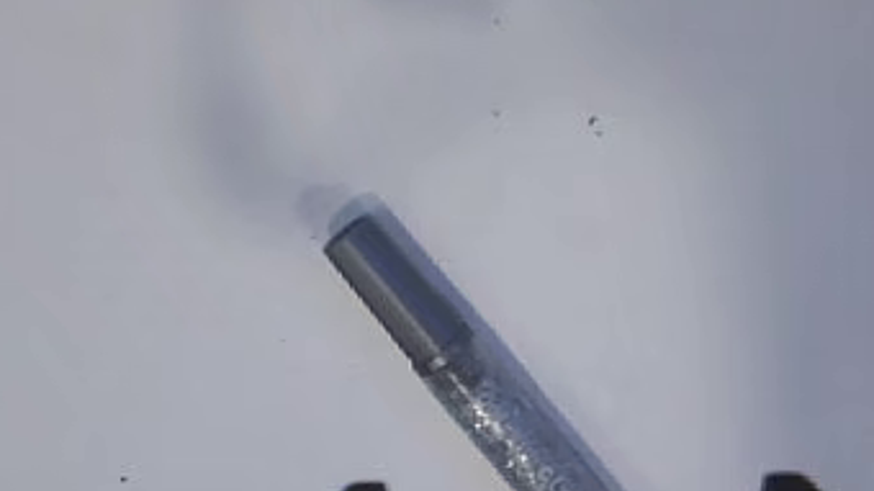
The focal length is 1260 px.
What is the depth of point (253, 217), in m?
0.25
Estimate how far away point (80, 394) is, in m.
0.26
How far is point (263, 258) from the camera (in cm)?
25.3
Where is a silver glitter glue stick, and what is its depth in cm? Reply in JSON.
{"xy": [461, 363], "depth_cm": 24.9}
